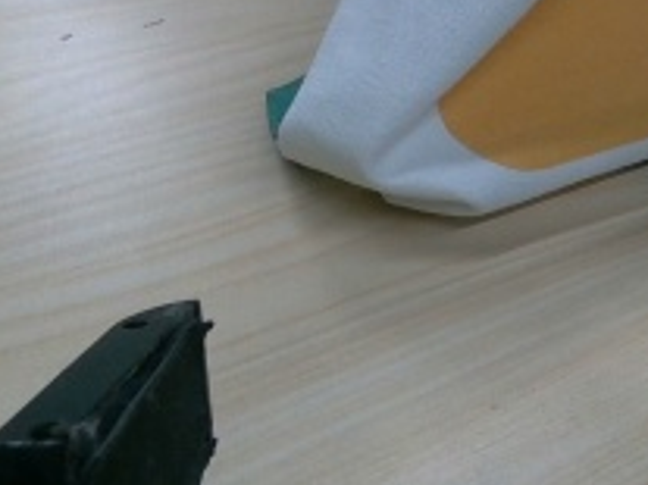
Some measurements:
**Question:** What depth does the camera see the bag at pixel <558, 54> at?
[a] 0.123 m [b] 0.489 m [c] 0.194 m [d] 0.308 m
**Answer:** [c] 0.194 m

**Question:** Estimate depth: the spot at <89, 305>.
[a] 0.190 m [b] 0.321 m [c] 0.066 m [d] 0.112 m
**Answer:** [a] 0.190 m

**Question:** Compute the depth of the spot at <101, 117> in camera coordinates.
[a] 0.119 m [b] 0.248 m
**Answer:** [b] 0.248 m

